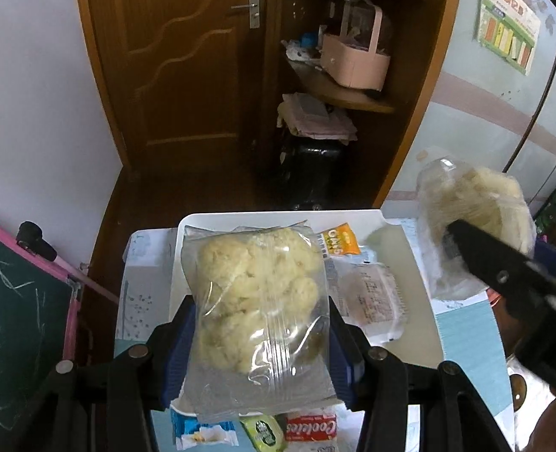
Question: what is distance of the spot at pixel 168,176 to the camera
Answer: 56 inches

Question: From the camera, how far is the spot at pixel 387,257?
Answer: 15 inches

Question: Verify: the spot at pixel 159,40 has smaller depth from the camera than the spot at pixel 342,99.
Answer: no

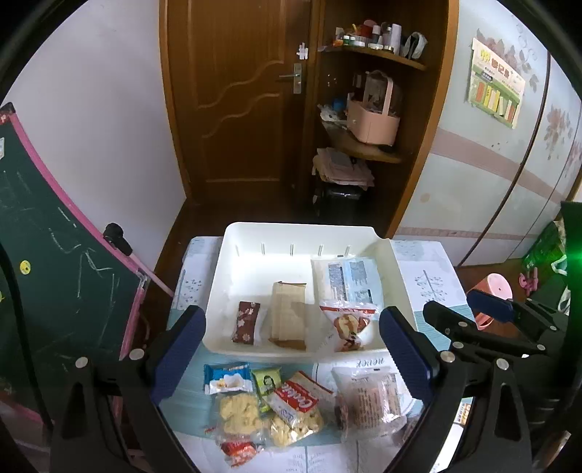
Question: what is distance of the spot at pixel 335,114 to the camera
Answer: 40 inches

Question: From the camera, how far is the spot at pixel 296,79?
Answer: 39 inches

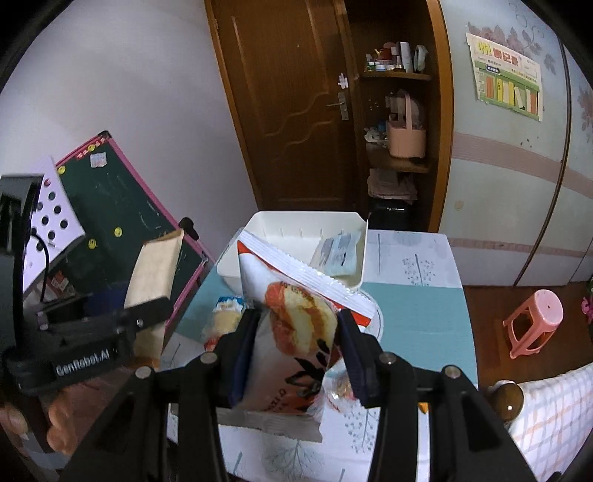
Question: what is distance of the spot at pixel 295,239 to the camera
Answer: 25 inches

Question: From the camera, how far is the spot at pixel 374,439?
Answer: 10 inches

